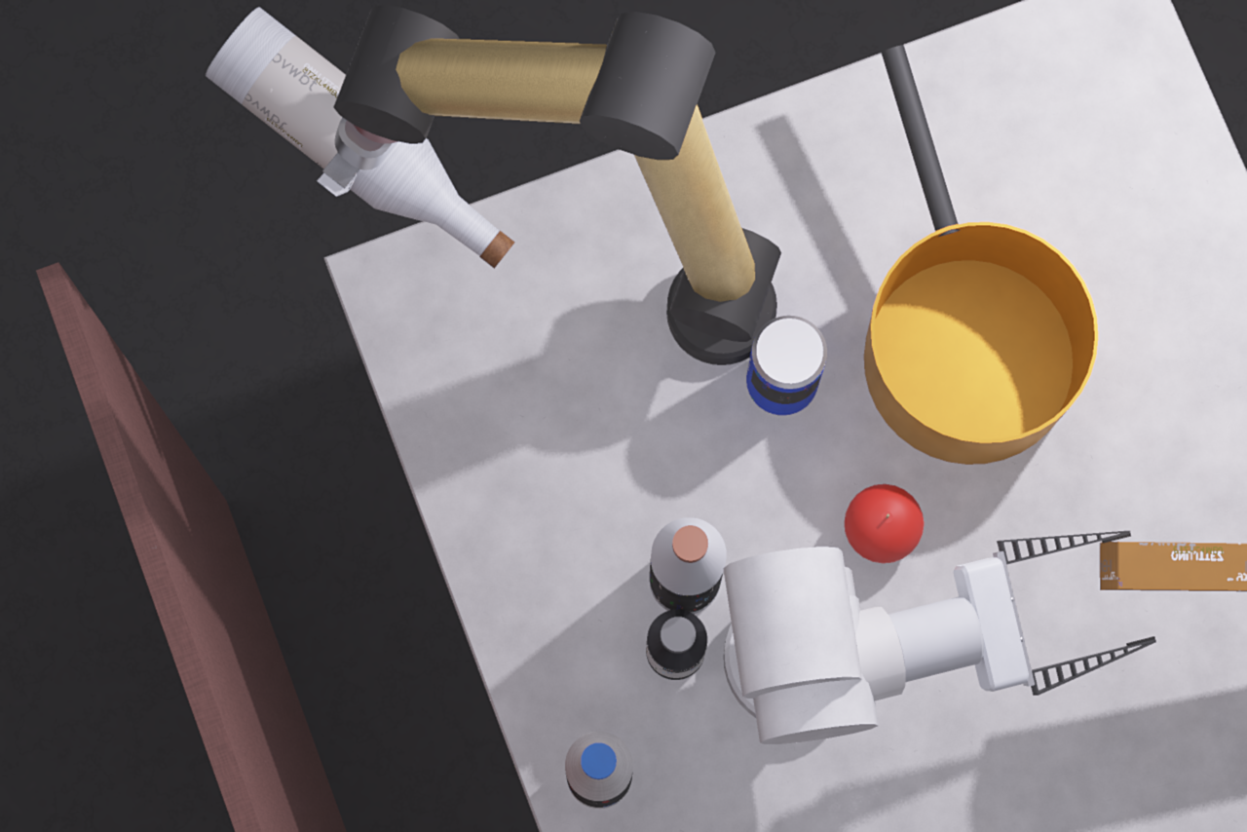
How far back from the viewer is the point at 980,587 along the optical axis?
2484mm

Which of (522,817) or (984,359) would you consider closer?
(984,359)

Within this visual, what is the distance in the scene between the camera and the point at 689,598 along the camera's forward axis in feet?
8.514

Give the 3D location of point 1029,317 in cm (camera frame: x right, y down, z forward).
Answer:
(37.2, -9.1, 274.8)

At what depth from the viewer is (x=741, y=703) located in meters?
2.662

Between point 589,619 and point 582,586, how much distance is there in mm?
31

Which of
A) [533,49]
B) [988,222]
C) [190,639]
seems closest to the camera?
[533,49]

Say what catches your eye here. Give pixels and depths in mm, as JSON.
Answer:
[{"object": "bottle", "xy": [599, 770], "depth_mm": 2520}]

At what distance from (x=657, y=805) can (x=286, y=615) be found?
3.385 ft

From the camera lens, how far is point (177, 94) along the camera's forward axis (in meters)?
3.724

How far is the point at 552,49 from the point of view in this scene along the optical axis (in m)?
2.219

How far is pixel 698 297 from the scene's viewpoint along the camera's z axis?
8.539 ft

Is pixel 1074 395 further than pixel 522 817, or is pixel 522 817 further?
pixel 522 817

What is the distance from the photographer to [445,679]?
3.574 m

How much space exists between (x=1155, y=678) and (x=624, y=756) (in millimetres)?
496

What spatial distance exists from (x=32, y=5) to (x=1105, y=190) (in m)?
1.561

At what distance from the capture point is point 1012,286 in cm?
275.4

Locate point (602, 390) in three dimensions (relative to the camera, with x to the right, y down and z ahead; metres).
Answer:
(-0.019, -0.024, 2.737)
